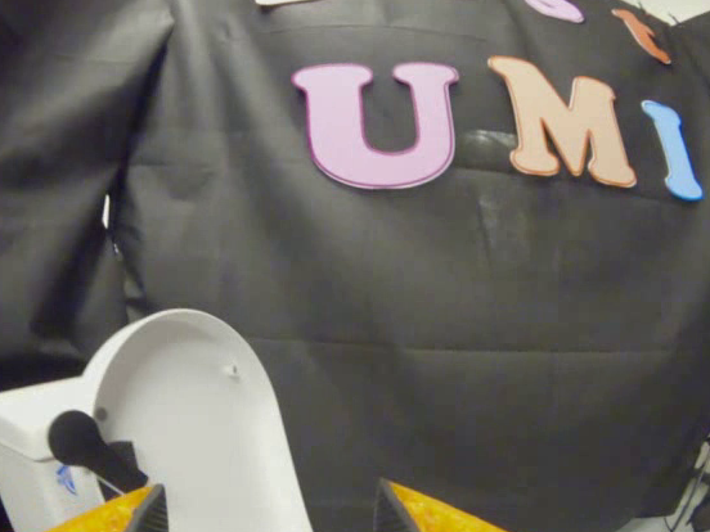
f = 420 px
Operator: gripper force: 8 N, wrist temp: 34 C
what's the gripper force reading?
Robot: The gripper force reads 8 N.
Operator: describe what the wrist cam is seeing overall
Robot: A dark cloth backdrop fills most of the view, with colourful cut-out letters fixed along the upper part. A white piece with a rounded top, like a raised toilet lid, stands at the lower left next to a white box-like part and a black object. Two orange gripper fingers poke in at the bottom edge.
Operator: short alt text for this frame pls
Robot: Gripper facing white lid and black backdrop
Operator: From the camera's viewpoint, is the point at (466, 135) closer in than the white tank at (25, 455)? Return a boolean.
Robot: false
